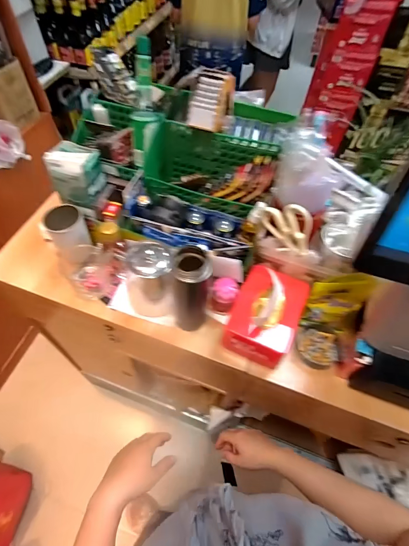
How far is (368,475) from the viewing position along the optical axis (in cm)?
81.8

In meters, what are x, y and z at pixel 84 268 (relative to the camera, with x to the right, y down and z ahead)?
(-0.260, -0.006, 0.640)

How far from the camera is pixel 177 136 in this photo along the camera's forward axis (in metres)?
0.651

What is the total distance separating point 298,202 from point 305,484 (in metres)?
0.432

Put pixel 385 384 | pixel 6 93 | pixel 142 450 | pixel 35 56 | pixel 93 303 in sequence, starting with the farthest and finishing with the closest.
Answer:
pixel 35 56, pixel 6 93, pixel 93 303, pixel 385 384, pixel 142 450

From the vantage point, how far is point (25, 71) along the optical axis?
106.2cm

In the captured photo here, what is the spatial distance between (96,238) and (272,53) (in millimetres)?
1762

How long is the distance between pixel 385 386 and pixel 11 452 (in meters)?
1.432

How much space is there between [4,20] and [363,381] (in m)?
1.401

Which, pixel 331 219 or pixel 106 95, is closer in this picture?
pixel 331 219

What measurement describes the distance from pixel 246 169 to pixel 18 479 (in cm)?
127.4

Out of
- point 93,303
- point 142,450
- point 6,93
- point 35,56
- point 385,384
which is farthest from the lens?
point 35,56

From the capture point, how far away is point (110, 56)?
2.069ft

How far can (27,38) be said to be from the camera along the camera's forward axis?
1121mm

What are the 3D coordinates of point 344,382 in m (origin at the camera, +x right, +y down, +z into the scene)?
(0.252, 0.200, 0.545)

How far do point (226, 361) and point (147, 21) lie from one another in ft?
5.752

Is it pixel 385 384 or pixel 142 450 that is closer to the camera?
pixel 142 450

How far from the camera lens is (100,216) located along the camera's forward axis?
60.0cm

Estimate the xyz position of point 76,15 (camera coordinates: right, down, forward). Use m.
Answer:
(-0.482, -0.955, 1.157)

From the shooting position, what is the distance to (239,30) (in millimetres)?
1461

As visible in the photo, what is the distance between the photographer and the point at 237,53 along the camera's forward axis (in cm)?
152.6

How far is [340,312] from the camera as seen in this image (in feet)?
1.846
